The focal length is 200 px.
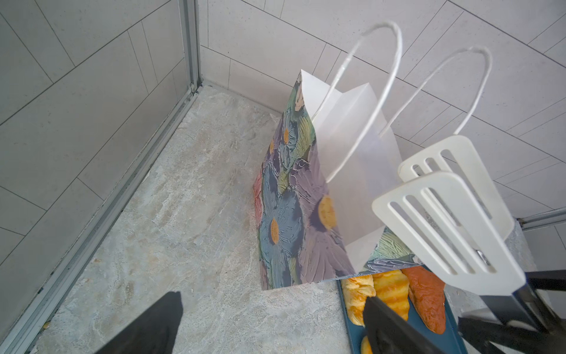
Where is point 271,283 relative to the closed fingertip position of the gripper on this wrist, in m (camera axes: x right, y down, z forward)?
(-0.002, 0.089, 0.220)

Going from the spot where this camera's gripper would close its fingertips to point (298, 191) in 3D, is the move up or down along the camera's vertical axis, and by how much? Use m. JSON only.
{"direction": "up", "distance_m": 0.048}

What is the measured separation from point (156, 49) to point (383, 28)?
46.1 centimetres

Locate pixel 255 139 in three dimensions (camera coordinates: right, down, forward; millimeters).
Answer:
(-47, -118, 515)

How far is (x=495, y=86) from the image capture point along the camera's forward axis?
0.428 m

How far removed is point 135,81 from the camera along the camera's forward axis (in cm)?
38.0

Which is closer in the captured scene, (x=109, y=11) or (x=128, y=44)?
(x=109, y=11)

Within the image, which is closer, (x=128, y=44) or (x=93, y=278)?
(x=93, y=278)

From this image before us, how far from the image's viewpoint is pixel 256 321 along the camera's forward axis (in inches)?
13.69

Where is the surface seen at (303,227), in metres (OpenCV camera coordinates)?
(0.031, 0.037, 0.200)

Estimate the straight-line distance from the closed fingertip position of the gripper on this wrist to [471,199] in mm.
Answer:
109

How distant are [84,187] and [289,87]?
1.619 feet

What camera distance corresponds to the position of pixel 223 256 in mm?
376

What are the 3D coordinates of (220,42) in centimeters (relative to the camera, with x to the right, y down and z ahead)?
(-13.2, -34.0, 49.2)

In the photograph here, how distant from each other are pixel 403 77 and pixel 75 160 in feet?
2.165

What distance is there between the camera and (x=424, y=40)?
39.7 cm

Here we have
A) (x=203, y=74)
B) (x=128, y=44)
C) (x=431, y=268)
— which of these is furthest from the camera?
(x=203, y=74)

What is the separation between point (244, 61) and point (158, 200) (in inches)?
15.14

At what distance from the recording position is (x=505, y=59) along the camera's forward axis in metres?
0.389

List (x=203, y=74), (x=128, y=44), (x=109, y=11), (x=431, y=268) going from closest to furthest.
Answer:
(x=431, y=268) → (x=109, y=11) → (x=128, y=44) → (x=203, y=74)

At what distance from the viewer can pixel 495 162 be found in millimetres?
567

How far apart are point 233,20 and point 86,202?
1.514ft

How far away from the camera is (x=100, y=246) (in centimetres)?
33.1

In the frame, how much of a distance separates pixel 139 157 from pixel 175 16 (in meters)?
0.295

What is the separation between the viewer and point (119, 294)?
31.3 cm

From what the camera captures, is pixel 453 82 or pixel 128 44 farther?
pixel 453 82

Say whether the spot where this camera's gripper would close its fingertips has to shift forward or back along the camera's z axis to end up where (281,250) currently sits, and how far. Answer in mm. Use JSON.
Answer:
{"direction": "forward", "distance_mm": 165}
